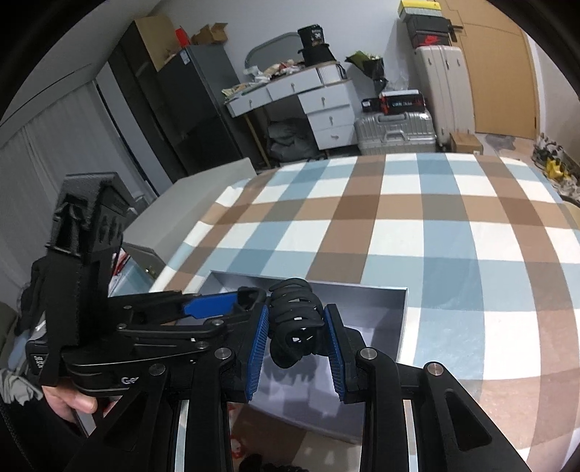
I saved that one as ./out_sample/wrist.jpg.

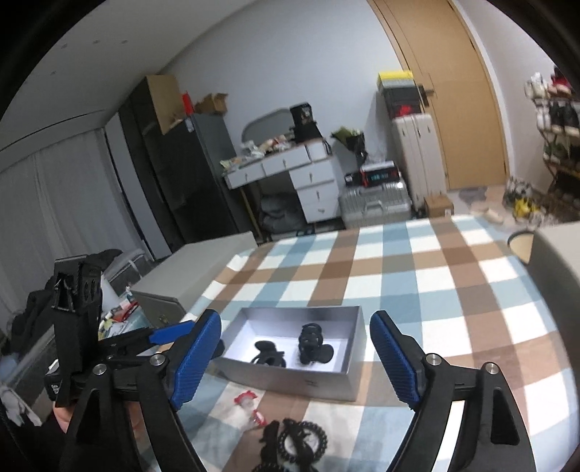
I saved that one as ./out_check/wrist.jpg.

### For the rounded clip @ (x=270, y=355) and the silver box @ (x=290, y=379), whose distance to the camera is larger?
Looks like the rounded clip.

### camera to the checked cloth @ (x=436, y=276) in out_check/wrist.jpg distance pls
The checked cloth @ (x=436, y=276) in out_check/wrist.jpg sits about 31.8cm away.

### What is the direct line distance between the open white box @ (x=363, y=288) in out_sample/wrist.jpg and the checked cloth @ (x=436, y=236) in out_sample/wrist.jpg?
I'd say 14.8cm.

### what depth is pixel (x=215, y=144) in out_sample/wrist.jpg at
188.5cm.

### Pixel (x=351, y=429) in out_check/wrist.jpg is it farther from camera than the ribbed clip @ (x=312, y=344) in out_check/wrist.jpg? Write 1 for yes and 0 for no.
0

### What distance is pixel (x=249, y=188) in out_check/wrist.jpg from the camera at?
Roughly 217.1cm from the viewpoint.

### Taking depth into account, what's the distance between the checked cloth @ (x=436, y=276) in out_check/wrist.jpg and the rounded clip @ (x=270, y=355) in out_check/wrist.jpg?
My estimate is 29.3cm.

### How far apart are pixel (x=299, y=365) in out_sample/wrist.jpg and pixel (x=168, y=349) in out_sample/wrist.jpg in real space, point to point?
Around 12.1cm, point to point.

